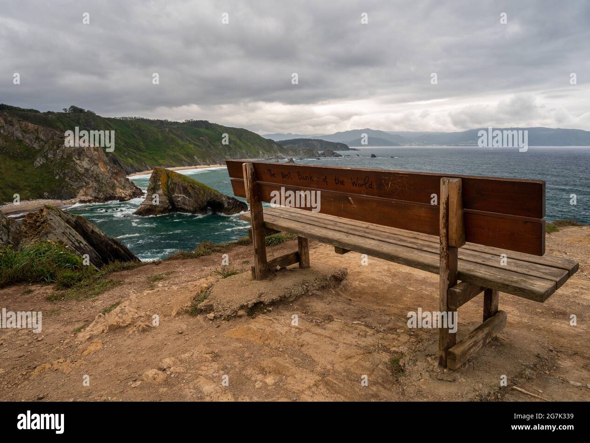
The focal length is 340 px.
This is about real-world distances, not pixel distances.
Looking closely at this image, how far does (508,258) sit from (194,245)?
60.7 feet

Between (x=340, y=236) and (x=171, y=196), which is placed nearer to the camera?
(x=340, y=236)

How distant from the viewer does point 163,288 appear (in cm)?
645

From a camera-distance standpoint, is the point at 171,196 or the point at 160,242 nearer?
the point at 160,242

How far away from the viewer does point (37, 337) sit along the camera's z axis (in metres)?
4.83

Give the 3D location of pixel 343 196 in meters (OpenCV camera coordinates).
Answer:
(0.57, -0.29, 3.98)

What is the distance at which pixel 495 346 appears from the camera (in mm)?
3671

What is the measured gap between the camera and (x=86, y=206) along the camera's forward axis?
38.8 meters

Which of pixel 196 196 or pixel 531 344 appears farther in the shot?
pixel 196 196

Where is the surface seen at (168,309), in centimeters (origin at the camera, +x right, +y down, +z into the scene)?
(-203, 141, 539)

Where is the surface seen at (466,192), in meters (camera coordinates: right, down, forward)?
(1.50, -0.26, 2.93)

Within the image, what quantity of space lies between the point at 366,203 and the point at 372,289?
279 cm

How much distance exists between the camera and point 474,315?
4.95m

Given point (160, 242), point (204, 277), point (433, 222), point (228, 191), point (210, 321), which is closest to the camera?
point (433, 222)

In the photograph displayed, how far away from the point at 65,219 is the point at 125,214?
23.1 m

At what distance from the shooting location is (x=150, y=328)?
478 cm

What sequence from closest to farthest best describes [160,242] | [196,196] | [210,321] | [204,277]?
1. [210,321]
2. [204,277]
3. [160,242]
4. [196,196]

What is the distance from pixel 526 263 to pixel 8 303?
8.03 metres

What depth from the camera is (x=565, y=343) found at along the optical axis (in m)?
4.00

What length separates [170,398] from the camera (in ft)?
10.1

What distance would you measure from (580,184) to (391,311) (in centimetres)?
5887

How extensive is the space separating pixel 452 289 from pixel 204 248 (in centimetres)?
754

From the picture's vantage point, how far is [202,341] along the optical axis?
13.7ft
